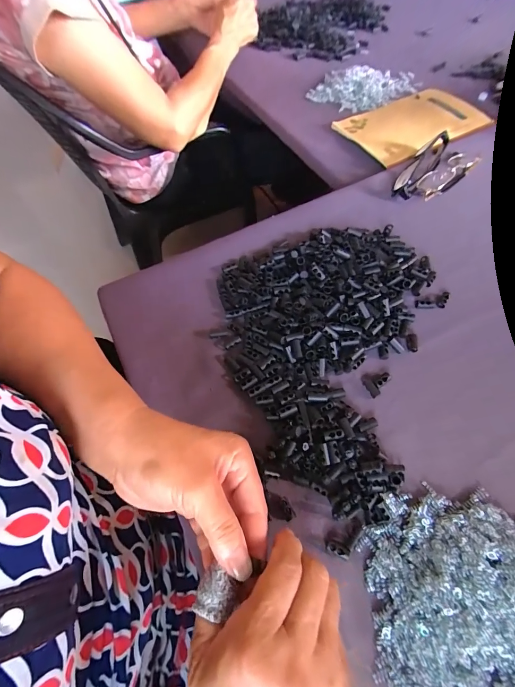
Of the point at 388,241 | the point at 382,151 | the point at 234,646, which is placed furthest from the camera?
the point at 382,151

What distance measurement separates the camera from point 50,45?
402 millimetres

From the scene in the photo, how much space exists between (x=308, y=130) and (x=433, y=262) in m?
0.350

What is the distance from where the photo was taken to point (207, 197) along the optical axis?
2.620 ft

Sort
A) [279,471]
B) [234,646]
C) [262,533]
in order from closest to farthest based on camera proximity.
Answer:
1. [234,646]
2. [262,533]
3. [279,471]

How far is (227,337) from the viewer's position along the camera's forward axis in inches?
13.46

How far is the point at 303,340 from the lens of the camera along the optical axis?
325mm

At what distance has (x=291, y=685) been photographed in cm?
15.2

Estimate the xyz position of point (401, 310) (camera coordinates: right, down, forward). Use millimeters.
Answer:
(154, -35, 343)

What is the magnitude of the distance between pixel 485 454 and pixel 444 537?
8.8 centimetres

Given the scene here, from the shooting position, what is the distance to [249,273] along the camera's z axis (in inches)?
14.42

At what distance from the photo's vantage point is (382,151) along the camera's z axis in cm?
49.2

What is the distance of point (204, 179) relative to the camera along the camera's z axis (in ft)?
2.429

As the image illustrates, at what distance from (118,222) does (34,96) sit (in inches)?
23.74

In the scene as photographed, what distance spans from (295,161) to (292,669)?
2.683 ft

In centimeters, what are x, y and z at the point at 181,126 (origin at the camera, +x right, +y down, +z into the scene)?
(-12.8, -36.6, 54.2)

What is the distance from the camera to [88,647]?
0.207m

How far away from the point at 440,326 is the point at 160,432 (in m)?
0.306

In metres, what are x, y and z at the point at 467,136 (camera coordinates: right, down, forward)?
(0.326, -0.322, 0.500)

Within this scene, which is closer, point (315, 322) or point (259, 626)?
point (259, 626)

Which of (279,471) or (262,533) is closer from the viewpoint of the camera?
(262,533)

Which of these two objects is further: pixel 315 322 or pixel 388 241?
pixel 388 241

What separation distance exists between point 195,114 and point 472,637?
0.725 metres
